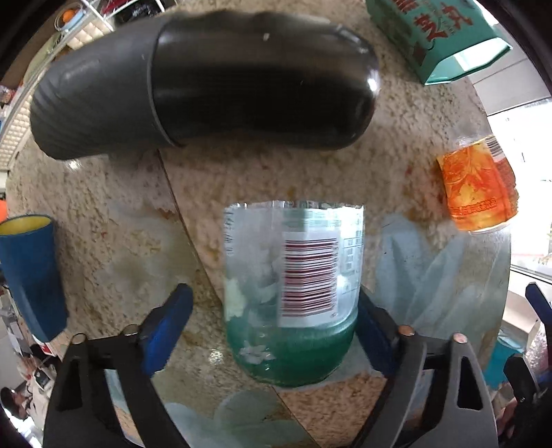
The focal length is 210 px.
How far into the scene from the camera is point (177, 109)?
64 millimetres

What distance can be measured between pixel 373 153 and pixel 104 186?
197 mm

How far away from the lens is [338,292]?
0.07m

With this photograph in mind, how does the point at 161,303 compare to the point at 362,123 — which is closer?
the point at 362,123

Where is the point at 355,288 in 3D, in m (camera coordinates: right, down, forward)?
(0.033, 0.023, 0.077)

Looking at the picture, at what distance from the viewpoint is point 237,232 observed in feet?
0.25

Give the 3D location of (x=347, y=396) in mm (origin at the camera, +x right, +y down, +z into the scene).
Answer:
(74, 161, 148)

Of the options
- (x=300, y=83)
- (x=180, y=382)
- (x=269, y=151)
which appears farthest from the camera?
(x=180, y=382)

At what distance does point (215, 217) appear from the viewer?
12.7 cm

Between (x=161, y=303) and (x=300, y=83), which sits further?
(x=161, y=303)

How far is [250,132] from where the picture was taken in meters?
0.08

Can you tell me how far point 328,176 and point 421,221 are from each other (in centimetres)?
8.1

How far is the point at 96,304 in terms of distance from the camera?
134mm

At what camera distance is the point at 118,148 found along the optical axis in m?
0.08

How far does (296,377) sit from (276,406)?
0.13 meters

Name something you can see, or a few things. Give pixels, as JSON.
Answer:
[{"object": "clear cut-off bottle cup", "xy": [293, 293]}, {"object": "blue cup", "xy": [29, 272]}]

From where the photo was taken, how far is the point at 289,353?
0.225 ft

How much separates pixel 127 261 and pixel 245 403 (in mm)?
161
